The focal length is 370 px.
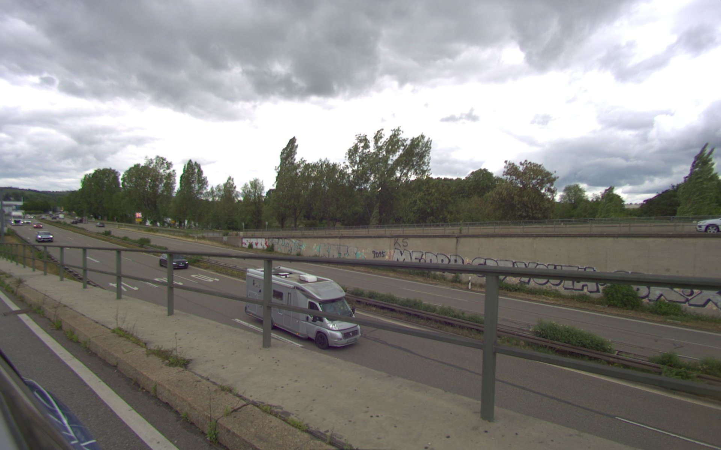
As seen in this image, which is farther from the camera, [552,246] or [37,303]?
[552,246]

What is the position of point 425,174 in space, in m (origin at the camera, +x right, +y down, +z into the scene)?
(11.76, -8.04, 62.32)

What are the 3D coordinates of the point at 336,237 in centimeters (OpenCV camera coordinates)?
(-238, 170, 4750)

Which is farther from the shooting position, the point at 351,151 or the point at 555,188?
the point at 351,151

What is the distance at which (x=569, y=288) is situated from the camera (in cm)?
2987

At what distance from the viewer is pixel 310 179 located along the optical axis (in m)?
60.9

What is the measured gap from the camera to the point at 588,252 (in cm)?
2901

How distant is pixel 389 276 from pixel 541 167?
2082 centimetres

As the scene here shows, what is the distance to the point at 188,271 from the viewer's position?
127ft

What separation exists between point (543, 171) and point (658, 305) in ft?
61.7

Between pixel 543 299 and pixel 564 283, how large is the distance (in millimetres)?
2322

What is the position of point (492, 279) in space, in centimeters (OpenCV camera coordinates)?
(1245, 491, 3395)

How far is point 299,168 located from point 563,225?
47233 millimetres

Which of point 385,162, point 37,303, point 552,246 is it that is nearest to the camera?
point 37,303

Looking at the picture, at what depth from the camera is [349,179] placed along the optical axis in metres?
60.6

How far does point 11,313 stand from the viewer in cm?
712

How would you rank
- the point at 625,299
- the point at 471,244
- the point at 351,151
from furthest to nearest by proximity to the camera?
the point at 351,151
the point at 471,244
the point at 625,299

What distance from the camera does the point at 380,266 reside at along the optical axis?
140ft

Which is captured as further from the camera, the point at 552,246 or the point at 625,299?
the point at 552,246

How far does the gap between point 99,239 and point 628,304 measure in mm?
81070

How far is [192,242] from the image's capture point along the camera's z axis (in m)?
73.4

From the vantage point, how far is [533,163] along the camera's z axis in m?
43.3

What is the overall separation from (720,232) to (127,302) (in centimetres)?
3879
